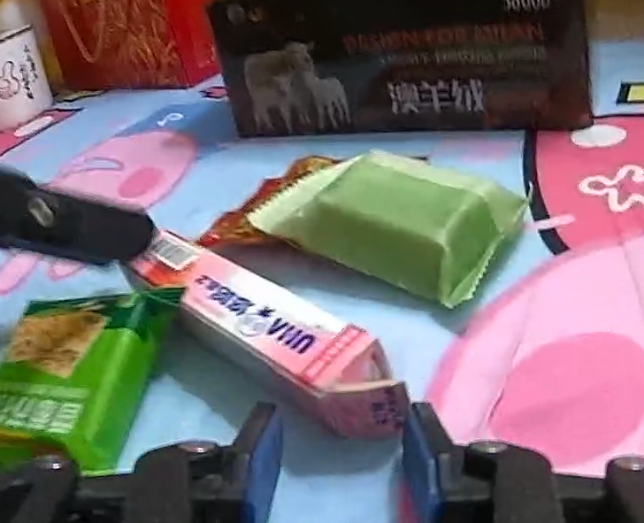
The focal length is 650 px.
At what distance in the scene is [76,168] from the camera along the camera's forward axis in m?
0.41

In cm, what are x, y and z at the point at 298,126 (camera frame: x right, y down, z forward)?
(-1.3, -7.5, 36.3)

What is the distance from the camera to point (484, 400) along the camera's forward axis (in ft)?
0.57

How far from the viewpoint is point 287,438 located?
176mm

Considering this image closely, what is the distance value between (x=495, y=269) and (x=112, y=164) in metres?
0.27

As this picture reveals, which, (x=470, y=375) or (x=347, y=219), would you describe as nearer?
(x=470, y=375)

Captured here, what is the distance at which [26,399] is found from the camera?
18.7cm

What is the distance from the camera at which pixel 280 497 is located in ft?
0.53

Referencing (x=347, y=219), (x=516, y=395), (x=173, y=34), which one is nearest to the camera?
(x=516, y=395)

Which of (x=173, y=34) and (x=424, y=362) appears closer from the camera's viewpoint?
(x=424, y=362)

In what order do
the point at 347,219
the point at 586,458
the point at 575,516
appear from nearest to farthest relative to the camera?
the point at 575,516 → the point at 586,458 → the point at 347,219

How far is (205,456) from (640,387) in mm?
122

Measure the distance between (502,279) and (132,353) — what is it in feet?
0.40

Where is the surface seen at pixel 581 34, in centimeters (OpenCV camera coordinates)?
(11.9, -10.5, 27.6)

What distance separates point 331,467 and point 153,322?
0.08 m

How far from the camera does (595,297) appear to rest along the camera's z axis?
19.5cm

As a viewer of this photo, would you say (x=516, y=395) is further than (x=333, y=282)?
No

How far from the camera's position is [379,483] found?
158 mm

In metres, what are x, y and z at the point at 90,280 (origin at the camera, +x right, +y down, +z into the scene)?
(-0.103, 0.008, 0.281)

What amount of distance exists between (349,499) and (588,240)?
0.13 metres

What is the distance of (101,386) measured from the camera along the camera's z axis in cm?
18.4

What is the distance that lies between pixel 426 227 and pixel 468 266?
0.02 metres

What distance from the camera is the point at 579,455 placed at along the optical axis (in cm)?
14.9
